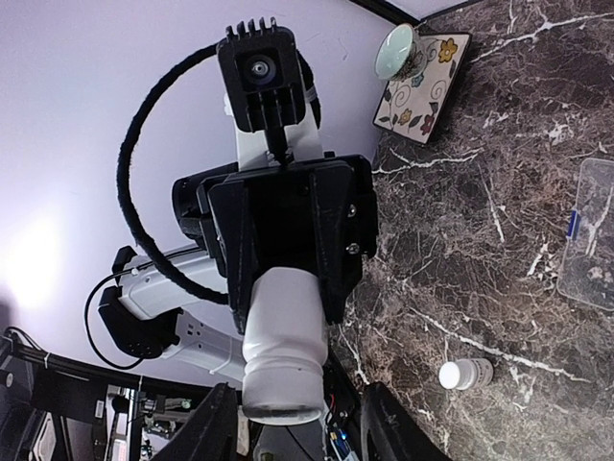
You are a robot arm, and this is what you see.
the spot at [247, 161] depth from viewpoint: 19 cm
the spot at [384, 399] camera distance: 8 cm
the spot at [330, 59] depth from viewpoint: 63 cm
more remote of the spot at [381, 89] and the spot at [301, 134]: the spot at [381, 89]
